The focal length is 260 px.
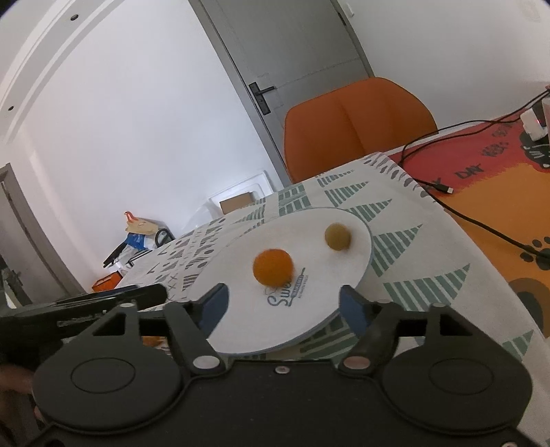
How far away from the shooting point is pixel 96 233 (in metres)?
2.00

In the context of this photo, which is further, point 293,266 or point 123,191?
point 123,191

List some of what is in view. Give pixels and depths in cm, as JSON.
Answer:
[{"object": "tan fruit", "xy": [338, 236], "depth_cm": 25.1}]

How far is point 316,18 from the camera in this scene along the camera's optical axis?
1257 mm

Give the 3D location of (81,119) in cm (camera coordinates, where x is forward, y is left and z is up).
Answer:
(150.7, 170.1, 92.2)

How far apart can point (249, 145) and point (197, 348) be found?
5.695 feet

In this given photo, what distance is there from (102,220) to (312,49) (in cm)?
222.9

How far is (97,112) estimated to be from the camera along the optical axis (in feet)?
4.93

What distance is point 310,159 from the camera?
0.72 metres

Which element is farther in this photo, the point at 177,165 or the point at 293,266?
the point at 177,165

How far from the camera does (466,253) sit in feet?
0.59

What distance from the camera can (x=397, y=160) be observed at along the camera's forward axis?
45.2cm

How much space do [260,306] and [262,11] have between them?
1804 mm

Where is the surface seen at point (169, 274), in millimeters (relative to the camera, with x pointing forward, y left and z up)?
(428, 205, -82)

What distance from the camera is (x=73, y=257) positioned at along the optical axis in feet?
6.73

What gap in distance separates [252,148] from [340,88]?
103.0 centimetres

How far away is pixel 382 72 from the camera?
4.211ft

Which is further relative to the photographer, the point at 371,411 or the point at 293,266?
the point at 293,266
